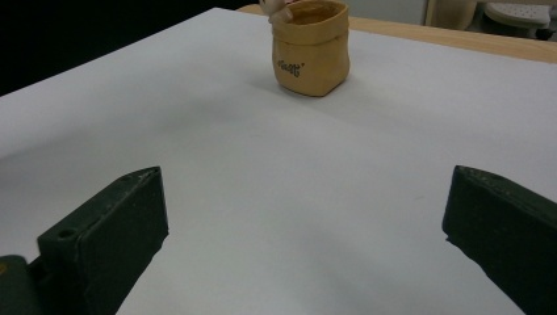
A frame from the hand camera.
Operator: Guess how far the cup is from the lens. Report lengths in inches.
Robot: About 10.4 inches
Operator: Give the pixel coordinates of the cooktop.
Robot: Not visible
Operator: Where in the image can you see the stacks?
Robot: Not in this picture
